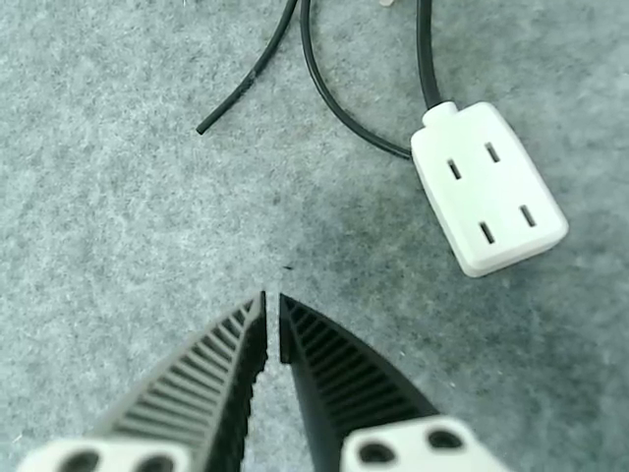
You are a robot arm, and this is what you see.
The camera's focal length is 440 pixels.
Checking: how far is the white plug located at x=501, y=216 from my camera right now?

0.129 metres.

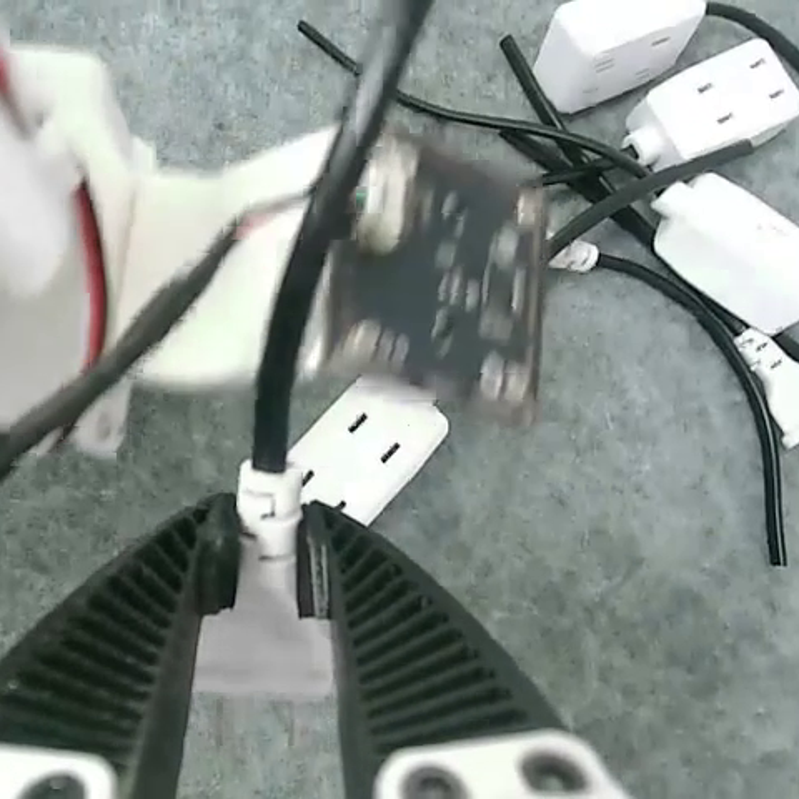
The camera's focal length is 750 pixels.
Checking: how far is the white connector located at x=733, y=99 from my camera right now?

0.243 metres.

